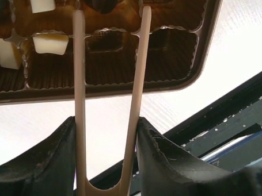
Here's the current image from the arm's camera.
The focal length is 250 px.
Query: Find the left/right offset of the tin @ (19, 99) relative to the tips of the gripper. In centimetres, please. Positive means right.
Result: -7
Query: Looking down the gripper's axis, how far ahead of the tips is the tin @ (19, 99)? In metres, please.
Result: 0.03
